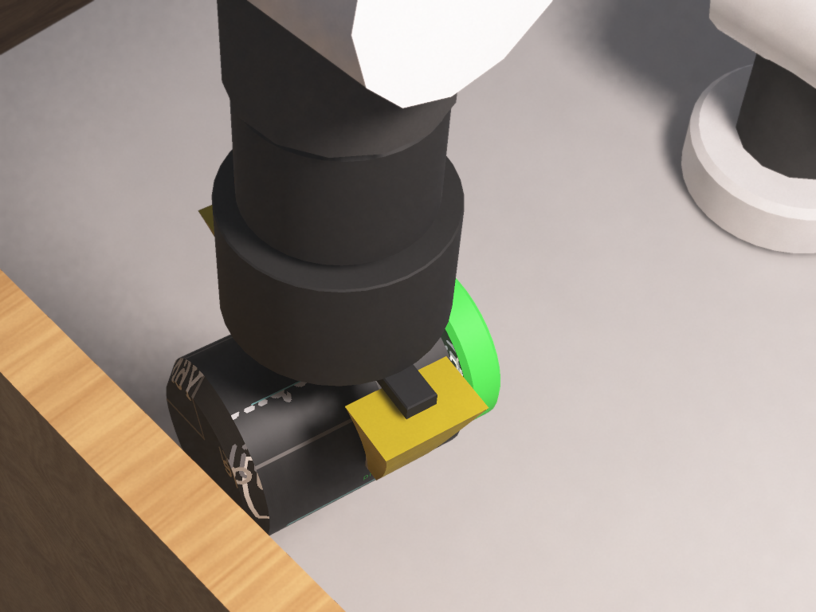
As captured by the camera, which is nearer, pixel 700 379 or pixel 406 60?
pixel 406 60

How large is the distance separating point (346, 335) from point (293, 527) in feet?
0.790

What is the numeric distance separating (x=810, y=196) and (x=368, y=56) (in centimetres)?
45.6

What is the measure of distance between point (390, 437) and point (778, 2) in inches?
12.71

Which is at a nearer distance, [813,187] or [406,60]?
[406,60]

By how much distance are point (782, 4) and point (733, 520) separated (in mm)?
236

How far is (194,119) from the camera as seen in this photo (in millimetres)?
790

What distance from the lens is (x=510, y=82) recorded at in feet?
2.658

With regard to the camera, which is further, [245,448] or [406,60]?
[245,448]

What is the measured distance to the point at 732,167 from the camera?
72.7cm

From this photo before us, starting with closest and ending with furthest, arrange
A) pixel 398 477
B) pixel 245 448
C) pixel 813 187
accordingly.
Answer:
pixel 245 448, pixel 398 477, pixel 813 187

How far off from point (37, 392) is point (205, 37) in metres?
0.486

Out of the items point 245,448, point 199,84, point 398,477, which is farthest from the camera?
point 199,84

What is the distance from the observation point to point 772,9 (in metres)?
0.649

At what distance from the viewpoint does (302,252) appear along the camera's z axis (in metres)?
0.407

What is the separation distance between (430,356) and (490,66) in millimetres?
154

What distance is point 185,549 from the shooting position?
351 mm

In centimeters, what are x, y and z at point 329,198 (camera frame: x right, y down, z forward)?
(-2.1, -2.9, 38.8)

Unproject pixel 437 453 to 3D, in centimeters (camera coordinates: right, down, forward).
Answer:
(1.4, 6.9, 66.7)

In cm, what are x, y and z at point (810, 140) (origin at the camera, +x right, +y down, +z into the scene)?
(19.9, -8.2, 70.1)

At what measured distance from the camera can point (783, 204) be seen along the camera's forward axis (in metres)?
0.713

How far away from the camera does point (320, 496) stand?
484 mm

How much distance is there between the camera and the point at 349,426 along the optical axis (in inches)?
18.76
